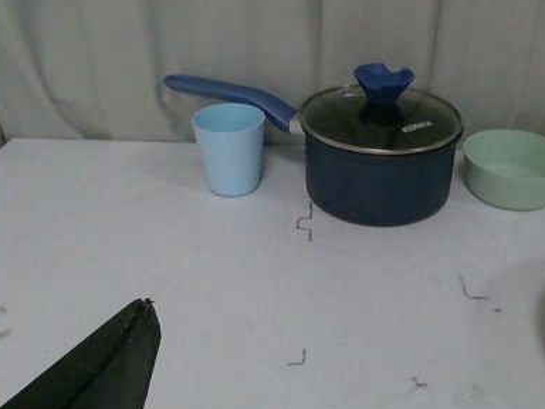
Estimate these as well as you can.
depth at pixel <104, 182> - 661mm
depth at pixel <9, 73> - 685mm
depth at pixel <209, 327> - 463mm
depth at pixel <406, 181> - 532mm
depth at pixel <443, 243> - 543mm
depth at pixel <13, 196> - 642mm
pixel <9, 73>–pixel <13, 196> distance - 153mm
